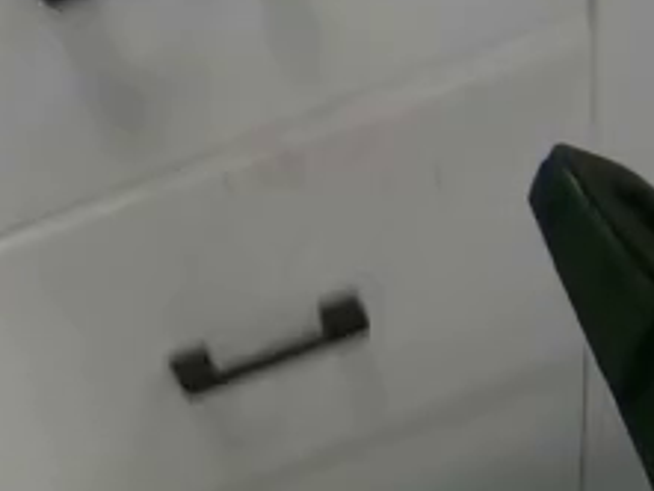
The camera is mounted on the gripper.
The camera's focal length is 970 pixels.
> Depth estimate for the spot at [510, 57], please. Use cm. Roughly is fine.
The camera is separated from the spot at [510, 57] by 47 cm.
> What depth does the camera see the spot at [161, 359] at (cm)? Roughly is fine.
The camera sees the spot at [161, 359] at a depth of 48 cm.
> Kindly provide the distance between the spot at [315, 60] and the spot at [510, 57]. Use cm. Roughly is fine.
Taking depth into account, the spot at [315, 60] and the spot at [510, 57] are 10 cm apart.
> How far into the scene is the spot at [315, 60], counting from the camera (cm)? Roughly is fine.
The camera's distance to the spot at [315, 60] comes out to 42 cm.
